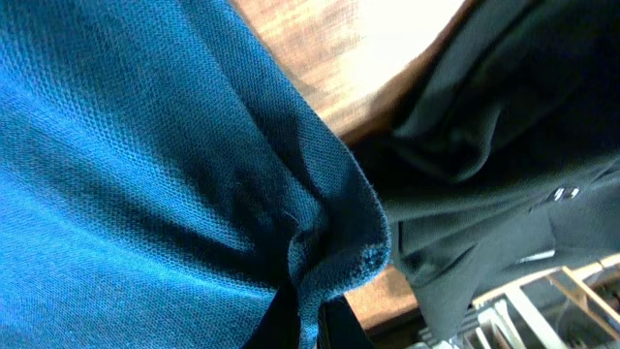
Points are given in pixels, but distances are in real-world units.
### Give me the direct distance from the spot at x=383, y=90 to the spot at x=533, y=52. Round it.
about 6 cm

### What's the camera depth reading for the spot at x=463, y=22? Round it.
about 11 cm

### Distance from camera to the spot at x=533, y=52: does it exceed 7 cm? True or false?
true

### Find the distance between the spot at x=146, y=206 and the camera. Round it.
about 10 cm

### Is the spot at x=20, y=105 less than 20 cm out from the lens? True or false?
true

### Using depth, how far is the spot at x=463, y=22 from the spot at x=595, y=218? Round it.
about 20 cm

